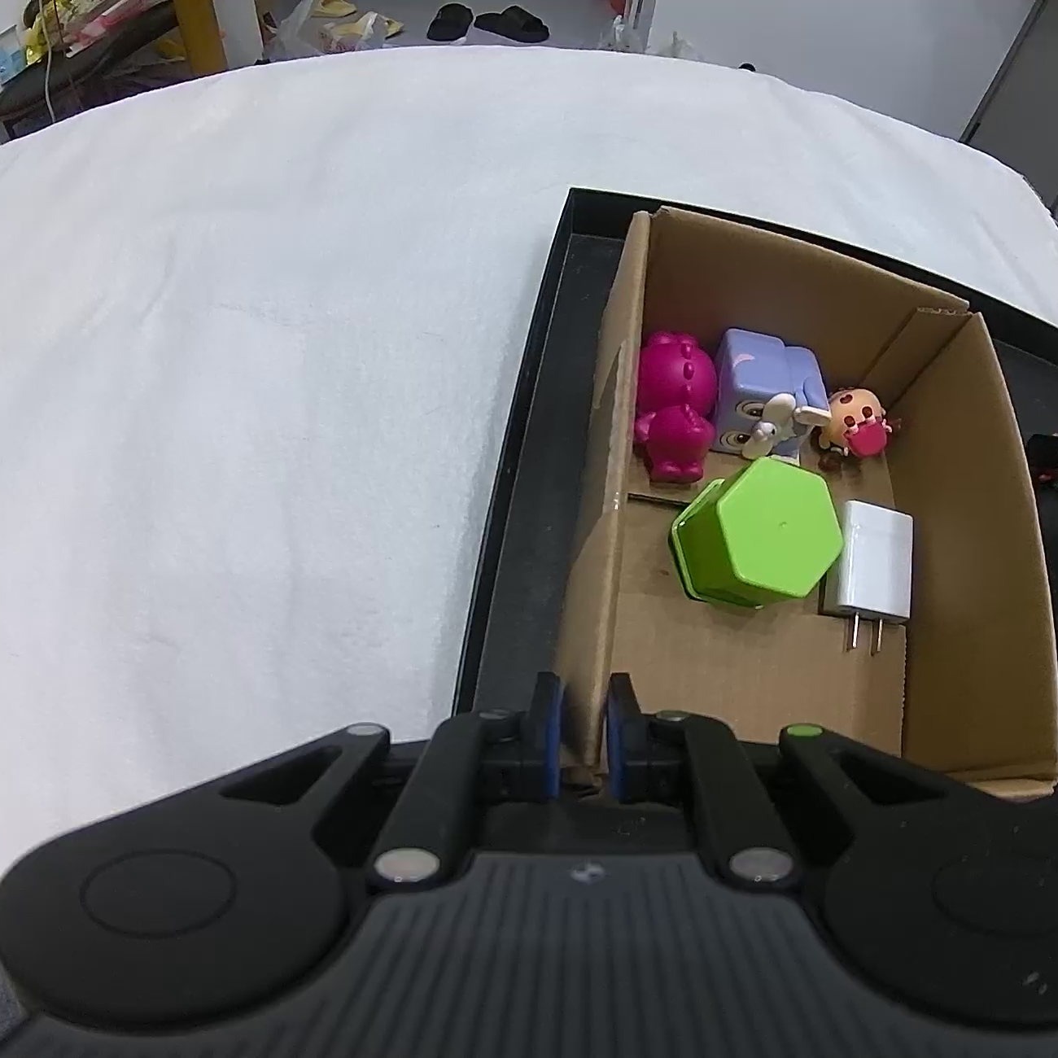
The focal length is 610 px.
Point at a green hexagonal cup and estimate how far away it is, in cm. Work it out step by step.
Pixel: (757, 538)
Edges: (734, 474), (777, 601)
Size in the image = √((777 - 734)² + (601 - 474)²) = 134 px
Actual size ≈ 4.5 cm
Distance = focal length · actual size / size in the image = 610 · 4.5 / 134 = 20.5 cm
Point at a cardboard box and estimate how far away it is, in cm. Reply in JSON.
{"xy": [956, 692], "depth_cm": 19.3}
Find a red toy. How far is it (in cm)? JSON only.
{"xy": [675, 373], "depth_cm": 23.1}
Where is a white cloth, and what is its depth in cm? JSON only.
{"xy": [206, 295], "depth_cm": 29.1}
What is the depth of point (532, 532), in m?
0.25
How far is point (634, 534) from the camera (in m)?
0.24
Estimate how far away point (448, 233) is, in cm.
32.1
